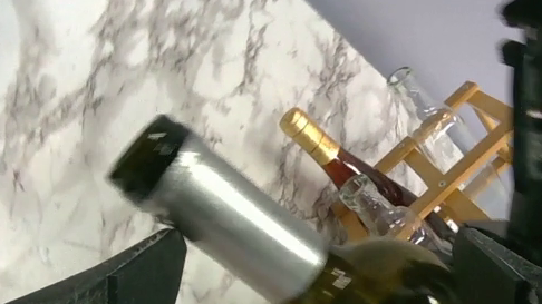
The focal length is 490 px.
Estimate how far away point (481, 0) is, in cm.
62.3
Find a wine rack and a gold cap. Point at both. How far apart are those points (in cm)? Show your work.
Wine rack: pixel (483, 163), depth ≈ 48.0 cm
Gold cap: pixel (303, 129), depth ≈ 48.4 cm
Gap across the image ≈ 18.1 cm
Depth gap = 48.4 − 48.0 = 0.4 cm
Total distance = √(gap across the image² + depth gap²) = √(18.1² + 0.4²) = 18.1 cm
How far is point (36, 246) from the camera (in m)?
0.347
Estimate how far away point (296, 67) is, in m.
0.590
